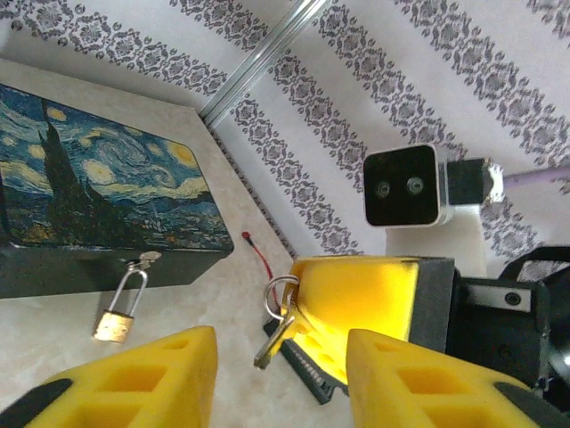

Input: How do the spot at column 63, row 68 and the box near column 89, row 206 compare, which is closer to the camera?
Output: box near column 89, row 206
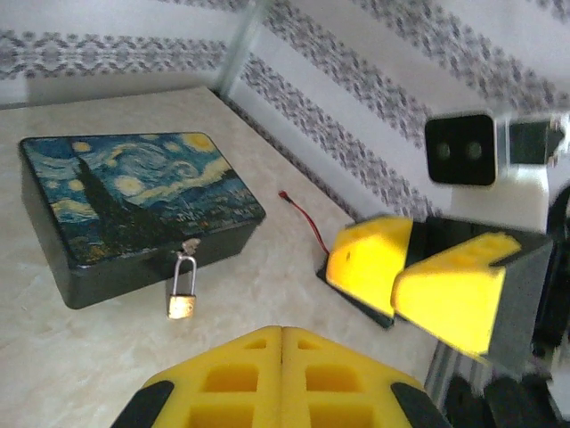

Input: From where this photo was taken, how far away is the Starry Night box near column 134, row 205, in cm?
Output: 38.2
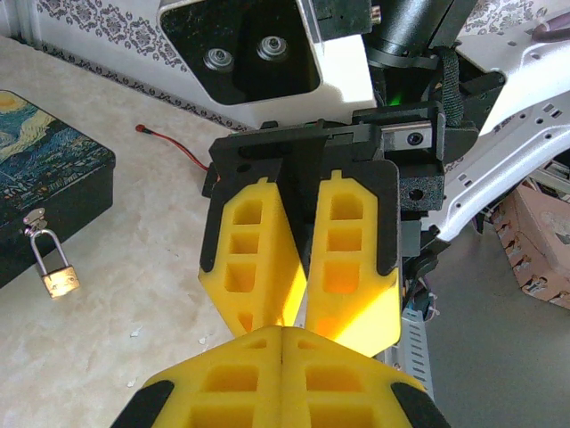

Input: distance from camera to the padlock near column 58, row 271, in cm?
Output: 36.8
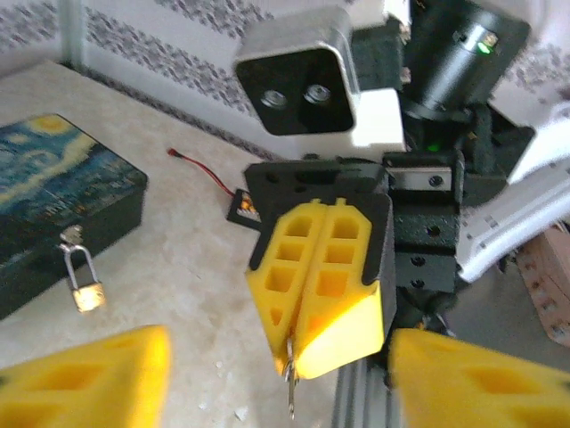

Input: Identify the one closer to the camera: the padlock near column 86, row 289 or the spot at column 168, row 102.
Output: padlock near column 86, row 289
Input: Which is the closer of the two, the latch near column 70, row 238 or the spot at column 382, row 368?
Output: latch near column 70, row 238
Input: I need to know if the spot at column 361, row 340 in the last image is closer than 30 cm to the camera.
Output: Yes
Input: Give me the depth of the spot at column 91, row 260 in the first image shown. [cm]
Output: 30.1
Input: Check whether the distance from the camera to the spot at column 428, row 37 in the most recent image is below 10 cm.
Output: No
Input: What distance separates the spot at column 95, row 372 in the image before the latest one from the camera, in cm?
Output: 34.1
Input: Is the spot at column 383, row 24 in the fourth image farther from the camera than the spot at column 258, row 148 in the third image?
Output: No
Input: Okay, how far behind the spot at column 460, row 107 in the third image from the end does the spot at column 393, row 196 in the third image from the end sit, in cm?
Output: 12.7
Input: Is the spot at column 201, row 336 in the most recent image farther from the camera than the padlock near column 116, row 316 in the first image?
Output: Yes
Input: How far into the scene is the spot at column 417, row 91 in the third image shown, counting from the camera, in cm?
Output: 21.1
